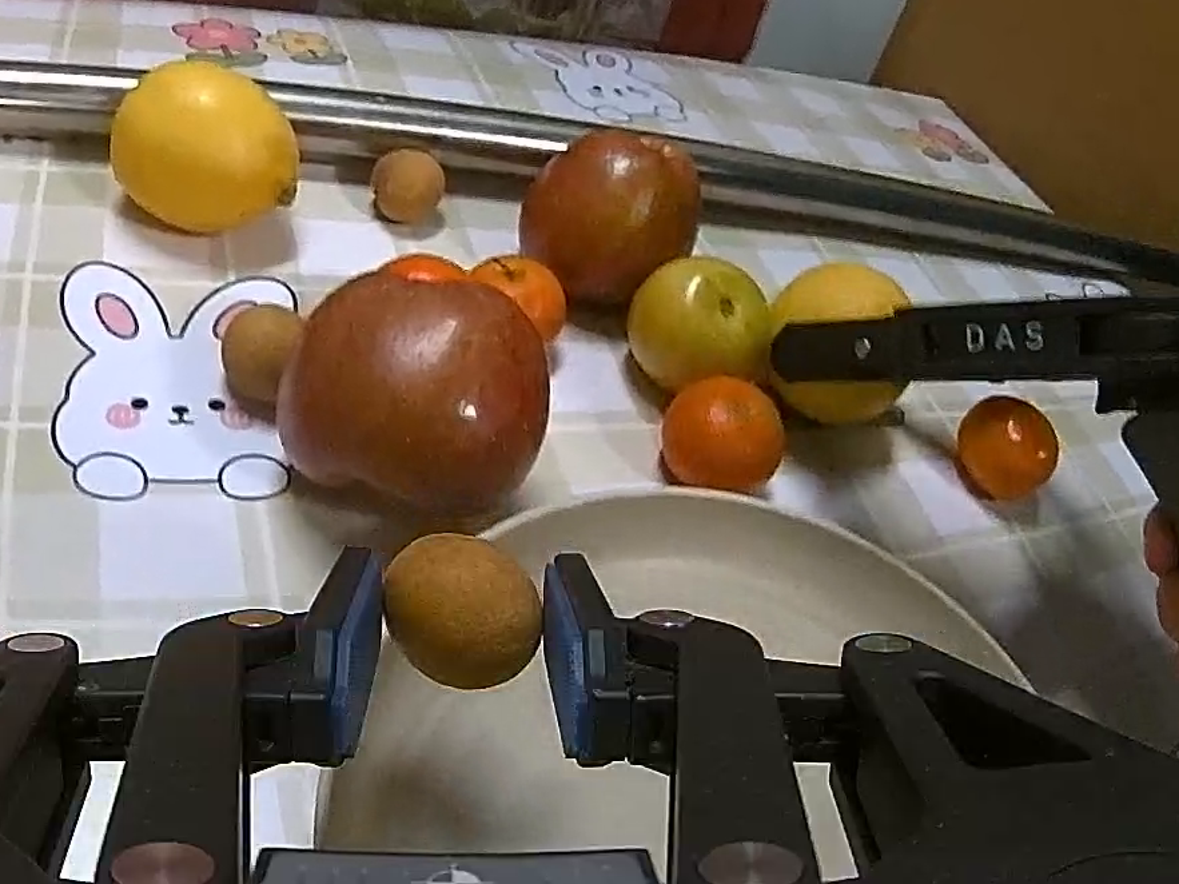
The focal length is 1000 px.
depth of the plate at (449,775): 197 mm
the small round brown fruit at (463,612) or the small orange at (724,437) farther away: the small orange
the big lemon at (204,147)_width: 55 mm
